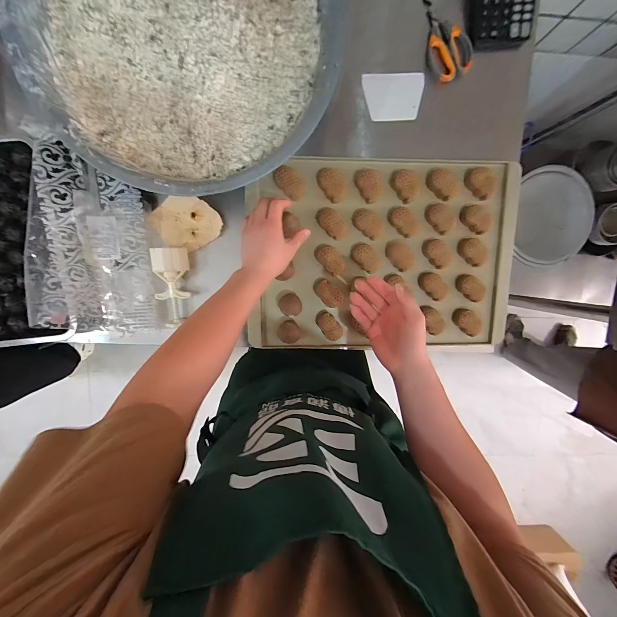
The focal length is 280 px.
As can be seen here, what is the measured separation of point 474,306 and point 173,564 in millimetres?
682

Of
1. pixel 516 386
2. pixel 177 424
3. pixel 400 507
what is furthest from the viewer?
pixel 516 386

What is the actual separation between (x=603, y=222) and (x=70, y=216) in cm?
171.7

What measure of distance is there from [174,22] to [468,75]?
1.836ft

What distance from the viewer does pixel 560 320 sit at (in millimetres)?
1437

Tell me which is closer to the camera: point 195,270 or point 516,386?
point 195,270

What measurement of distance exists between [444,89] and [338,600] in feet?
2.62

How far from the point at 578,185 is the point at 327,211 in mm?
1181

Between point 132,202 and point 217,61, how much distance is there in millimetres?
287

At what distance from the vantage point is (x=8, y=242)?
1.799ft

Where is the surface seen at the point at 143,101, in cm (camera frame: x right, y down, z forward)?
(-28.4, -35.6, 47.6)

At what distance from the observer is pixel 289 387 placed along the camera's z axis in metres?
0.54

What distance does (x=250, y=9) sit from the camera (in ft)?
1.49

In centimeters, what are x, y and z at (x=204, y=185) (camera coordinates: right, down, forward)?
(-17.4, -20.6, 46.1)

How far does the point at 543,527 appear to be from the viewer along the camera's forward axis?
150.4cm

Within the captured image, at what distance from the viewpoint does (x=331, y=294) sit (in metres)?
0.59

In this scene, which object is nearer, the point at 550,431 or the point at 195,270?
the point at 195,270

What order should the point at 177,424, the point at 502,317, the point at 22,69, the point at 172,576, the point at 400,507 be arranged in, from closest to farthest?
the point at 172,576
the point at 400,507
the point at 177,424
the point at 22,69
the point at 502,317

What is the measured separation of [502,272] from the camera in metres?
0.63

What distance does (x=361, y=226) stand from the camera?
0.59 metres

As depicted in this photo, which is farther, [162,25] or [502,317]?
[502,317]

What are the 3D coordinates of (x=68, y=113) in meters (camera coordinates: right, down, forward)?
(-0.387, -0.313, 0.446)

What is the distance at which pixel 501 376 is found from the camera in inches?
62.69
